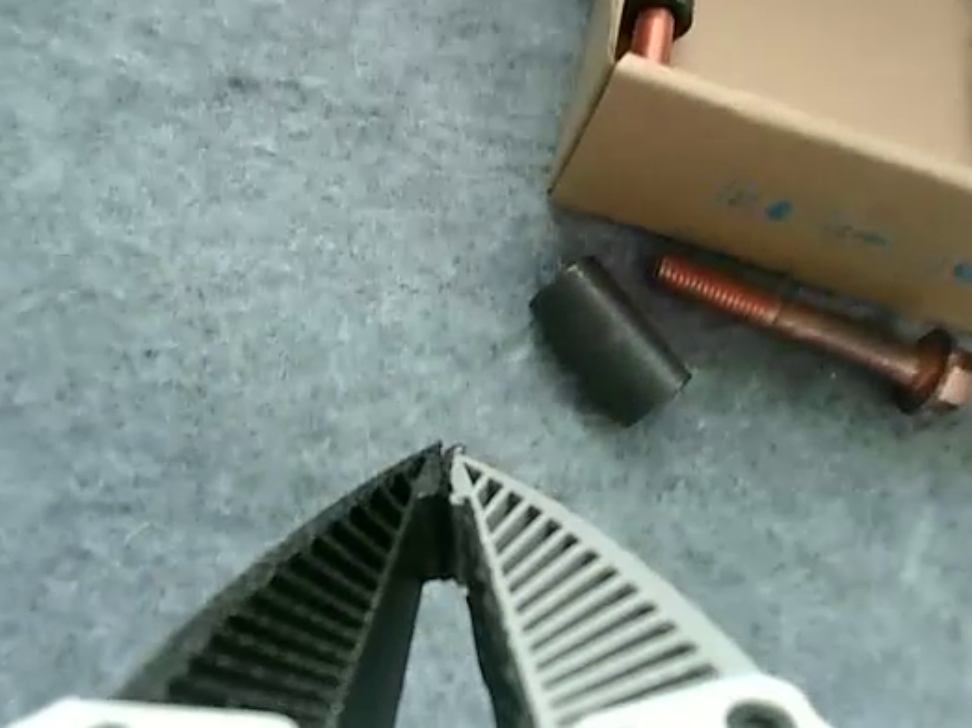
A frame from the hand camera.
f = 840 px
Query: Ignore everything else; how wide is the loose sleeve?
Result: 0.8 inches.
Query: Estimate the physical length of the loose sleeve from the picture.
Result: 1.3 inches.
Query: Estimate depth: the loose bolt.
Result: 7.5 inches.
